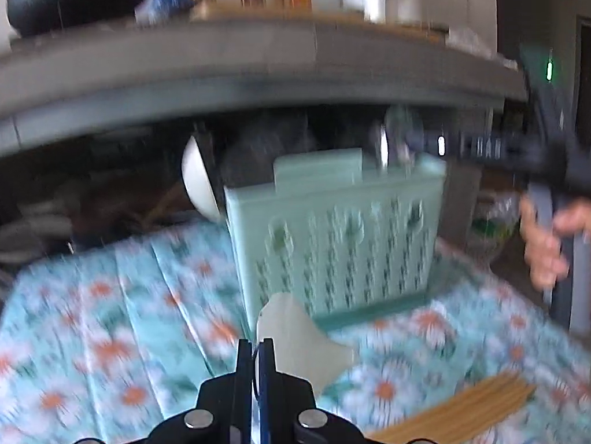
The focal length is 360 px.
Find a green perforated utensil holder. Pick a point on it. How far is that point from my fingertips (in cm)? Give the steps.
Where the fingertips would meet: at (255, 356), depth: about 13.1 cm
Green perforated utensil holder: at (342, 235), depth: about 26.9 cm
Ahead = object depth - fingertip depth = 26.9 - 13.1 = 13.8 cm
Right of the fingertips: about 6.7 cm
Down from the fingertips: about -5.6 cm
Straight-line distance = sqrt(ahead^2 + right^2 + down^2) = sqrt(13.8^2 + 6.7^2 + (-5.6)^2) = 16.3 cm
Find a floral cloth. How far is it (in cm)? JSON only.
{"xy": [107, 342], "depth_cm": 30.3}
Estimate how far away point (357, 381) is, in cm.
25.5
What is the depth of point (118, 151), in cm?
73.0
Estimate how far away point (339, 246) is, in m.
0.274
